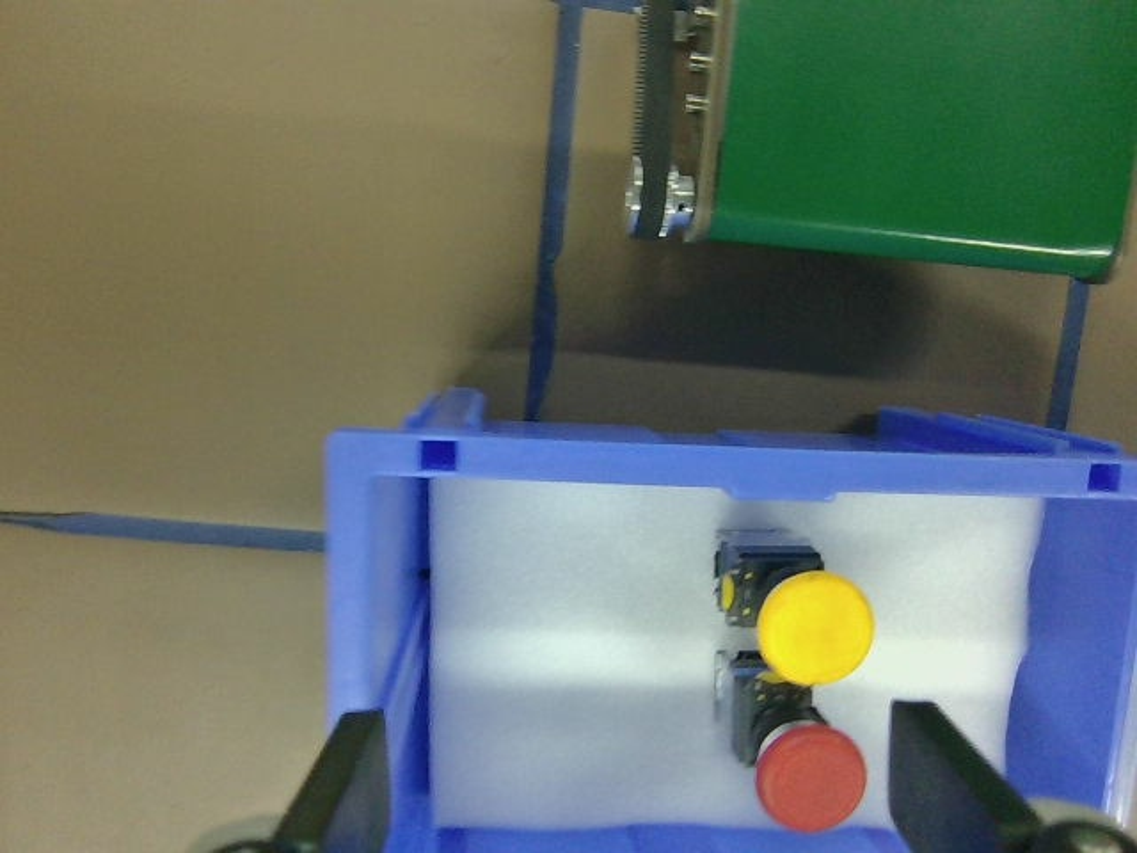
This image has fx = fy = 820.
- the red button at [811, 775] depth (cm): 27.4
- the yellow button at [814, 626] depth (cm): 26.8
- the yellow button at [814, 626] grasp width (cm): 3.9
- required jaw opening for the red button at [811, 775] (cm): 3.7
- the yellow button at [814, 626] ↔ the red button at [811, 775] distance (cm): 5.2
